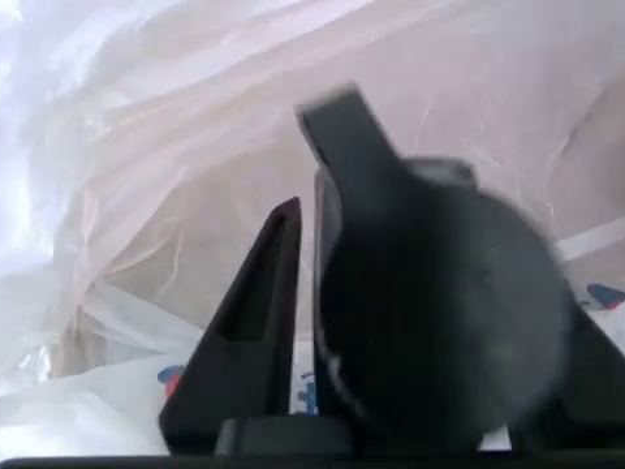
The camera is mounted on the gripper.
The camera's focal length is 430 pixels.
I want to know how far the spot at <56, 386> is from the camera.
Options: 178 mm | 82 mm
178 mm

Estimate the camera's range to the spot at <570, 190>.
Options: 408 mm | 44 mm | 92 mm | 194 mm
194 mm

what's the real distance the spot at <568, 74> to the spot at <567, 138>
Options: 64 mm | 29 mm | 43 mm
29 mm

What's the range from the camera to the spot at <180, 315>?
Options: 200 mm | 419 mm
200 mm

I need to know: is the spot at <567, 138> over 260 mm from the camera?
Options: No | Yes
No

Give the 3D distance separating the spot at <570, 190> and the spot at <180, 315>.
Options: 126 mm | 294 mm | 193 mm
193 mm

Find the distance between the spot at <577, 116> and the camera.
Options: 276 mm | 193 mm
193 mm

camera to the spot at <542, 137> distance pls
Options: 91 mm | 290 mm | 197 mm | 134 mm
197 mm

